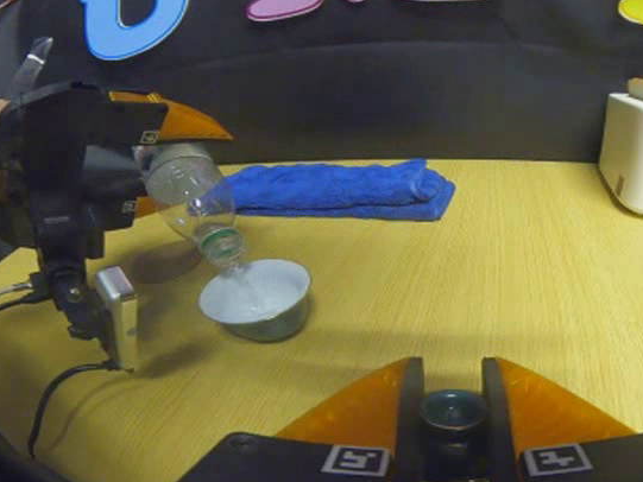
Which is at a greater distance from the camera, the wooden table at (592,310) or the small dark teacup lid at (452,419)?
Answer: The wooden table is the more distant one.
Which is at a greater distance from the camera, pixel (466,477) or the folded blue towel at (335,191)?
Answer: The folded blue towel at (335,191) is the more distant one.
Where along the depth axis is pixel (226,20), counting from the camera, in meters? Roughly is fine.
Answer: I'd estimate 0.48 m.
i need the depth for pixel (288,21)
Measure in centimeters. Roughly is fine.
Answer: That's 45 cm.
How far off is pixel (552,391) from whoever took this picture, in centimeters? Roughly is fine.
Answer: Depth: 9 cm.
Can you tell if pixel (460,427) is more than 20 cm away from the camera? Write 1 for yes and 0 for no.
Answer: 0
